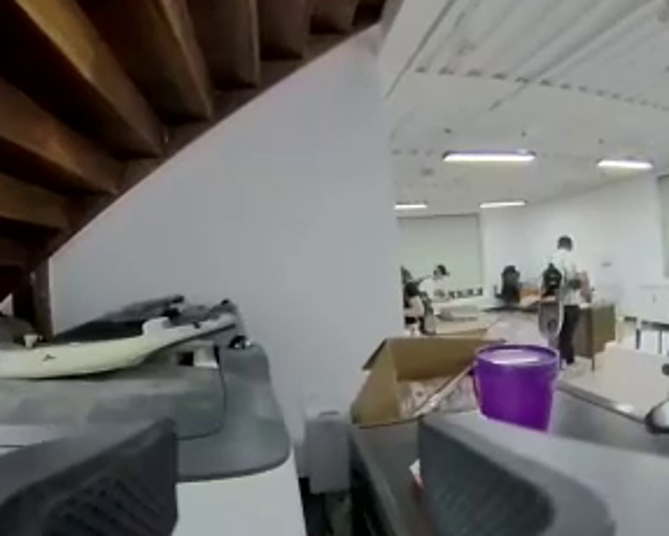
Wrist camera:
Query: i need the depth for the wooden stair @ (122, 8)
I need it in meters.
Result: ~0.673 m
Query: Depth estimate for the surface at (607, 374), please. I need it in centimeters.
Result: ~292.8 cm
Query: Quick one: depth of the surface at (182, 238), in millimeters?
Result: ~1485 mm
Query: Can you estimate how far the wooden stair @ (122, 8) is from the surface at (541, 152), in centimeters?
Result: ~498.9 cm
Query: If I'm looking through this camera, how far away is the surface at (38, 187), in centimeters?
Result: ~106.7 cm
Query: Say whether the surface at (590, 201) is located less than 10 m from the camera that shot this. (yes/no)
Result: yes
